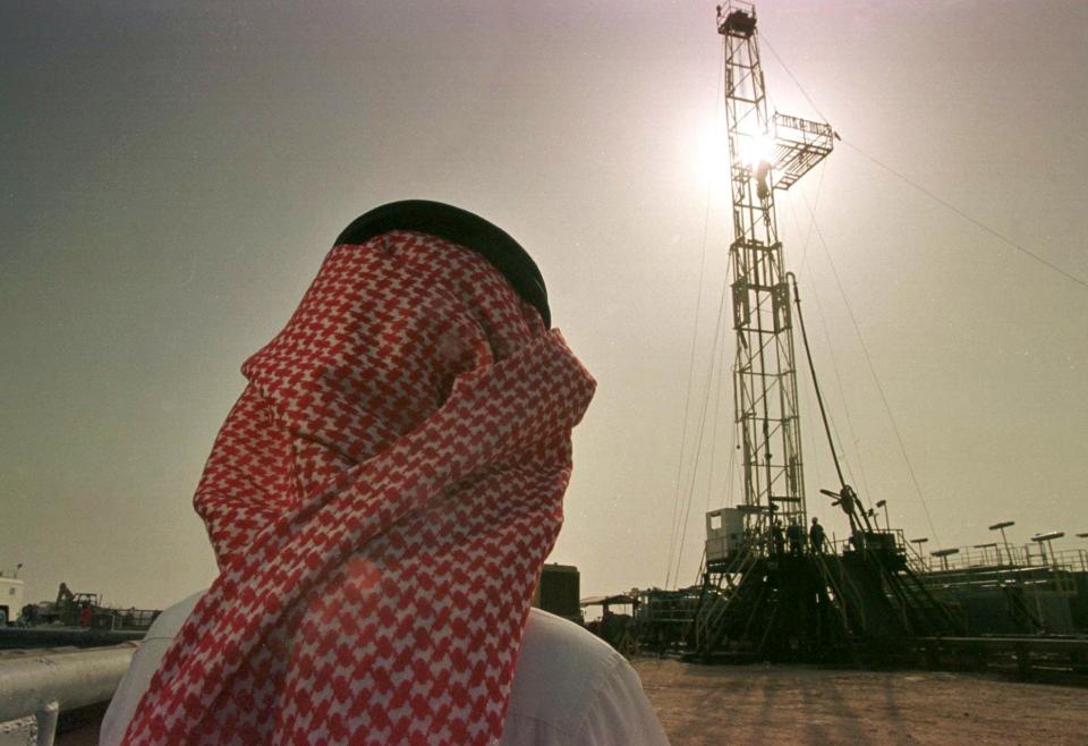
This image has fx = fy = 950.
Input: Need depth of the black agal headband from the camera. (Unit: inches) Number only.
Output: 34.3
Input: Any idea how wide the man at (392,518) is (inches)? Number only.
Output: 15.7
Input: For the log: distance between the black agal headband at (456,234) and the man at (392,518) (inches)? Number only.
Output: 12.4
